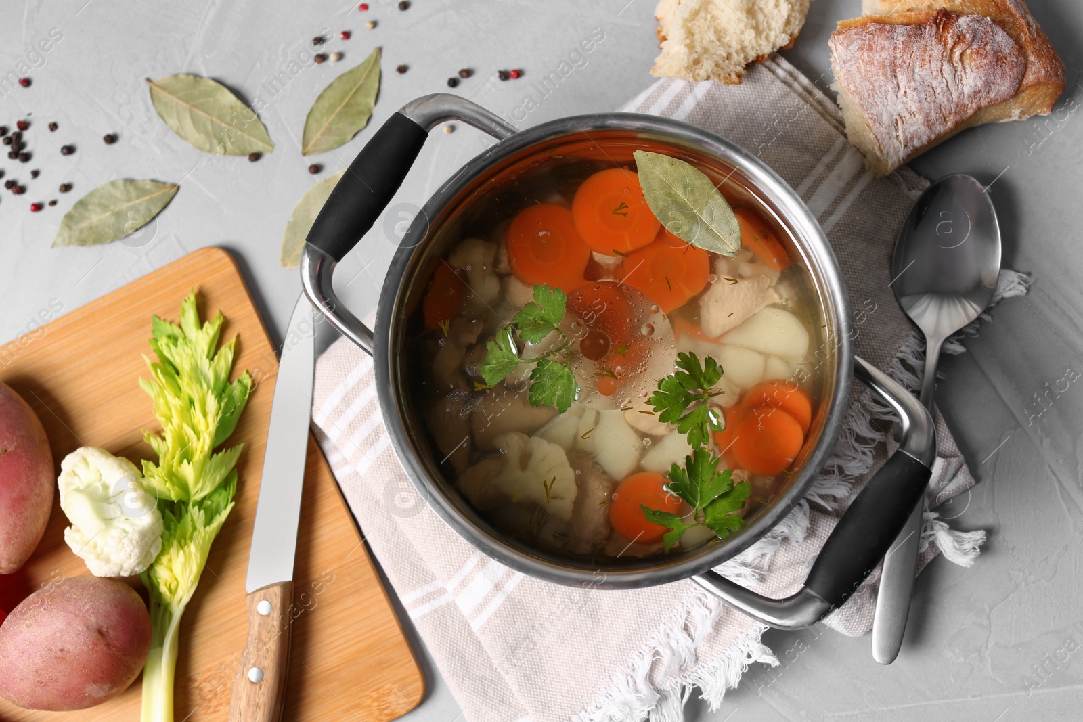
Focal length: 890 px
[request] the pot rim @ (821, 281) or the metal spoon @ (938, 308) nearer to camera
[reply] pot rim
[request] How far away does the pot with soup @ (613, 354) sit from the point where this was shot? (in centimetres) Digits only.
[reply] 34.7
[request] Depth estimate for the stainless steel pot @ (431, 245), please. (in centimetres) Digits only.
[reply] 34.9
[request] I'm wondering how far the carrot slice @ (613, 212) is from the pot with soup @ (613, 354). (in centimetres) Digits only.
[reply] 5.8
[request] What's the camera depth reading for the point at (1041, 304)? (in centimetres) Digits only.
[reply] 43.0
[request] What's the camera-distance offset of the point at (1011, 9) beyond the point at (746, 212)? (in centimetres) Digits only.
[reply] 5.8
